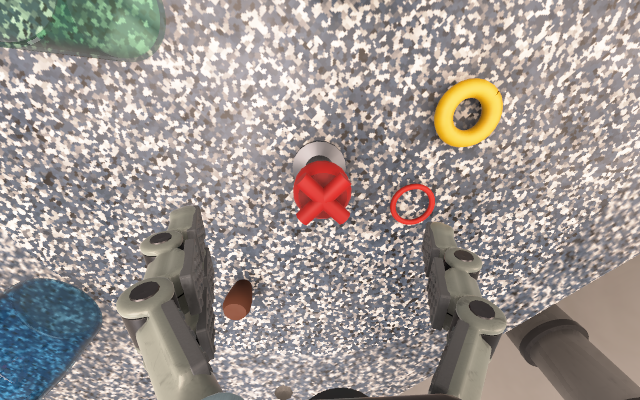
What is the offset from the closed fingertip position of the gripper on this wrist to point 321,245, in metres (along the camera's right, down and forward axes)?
(0.003, 0.031, 0.152)

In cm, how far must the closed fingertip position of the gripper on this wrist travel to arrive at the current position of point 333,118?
13.7

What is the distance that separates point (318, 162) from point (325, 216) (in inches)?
1.60

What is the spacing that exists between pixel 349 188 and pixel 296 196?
4.0cm

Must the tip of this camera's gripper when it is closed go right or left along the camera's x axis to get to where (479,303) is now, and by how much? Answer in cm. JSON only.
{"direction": "right", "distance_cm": 5.6}

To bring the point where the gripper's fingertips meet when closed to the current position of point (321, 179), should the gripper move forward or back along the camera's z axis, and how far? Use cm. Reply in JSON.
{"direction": "forward", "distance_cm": 4.0}

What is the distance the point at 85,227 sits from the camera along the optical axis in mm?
275

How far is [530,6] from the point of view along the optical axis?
211mm

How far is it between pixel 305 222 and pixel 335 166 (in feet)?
0.152

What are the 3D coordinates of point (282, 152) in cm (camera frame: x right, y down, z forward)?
(-3.6, -4.6, 25.1)

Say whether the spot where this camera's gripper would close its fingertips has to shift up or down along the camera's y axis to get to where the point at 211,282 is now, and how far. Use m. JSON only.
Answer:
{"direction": "down", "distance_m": 0.020}

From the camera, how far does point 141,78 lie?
221 mm

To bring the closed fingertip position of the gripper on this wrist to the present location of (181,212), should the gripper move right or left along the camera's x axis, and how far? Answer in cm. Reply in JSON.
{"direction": "left", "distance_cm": 6.4}

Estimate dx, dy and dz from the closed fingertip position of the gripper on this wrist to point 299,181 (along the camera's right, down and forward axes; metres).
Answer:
(-0.012, -0.034, 0.031)

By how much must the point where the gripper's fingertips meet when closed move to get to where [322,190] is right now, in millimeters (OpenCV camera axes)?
(3, -28, 35)

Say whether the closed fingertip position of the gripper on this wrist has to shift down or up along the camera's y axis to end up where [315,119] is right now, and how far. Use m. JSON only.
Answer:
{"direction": "up", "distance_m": 0.095}

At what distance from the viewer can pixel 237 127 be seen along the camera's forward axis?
0.240m

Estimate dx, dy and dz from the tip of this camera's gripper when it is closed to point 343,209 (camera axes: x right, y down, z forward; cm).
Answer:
(1.8, -1.4, 4.2)

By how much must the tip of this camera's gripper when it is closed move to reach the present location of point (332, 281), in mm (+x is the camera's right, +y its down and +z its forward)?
(17, 79, 174)

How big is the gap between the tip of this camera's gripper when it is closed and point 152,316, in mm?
86
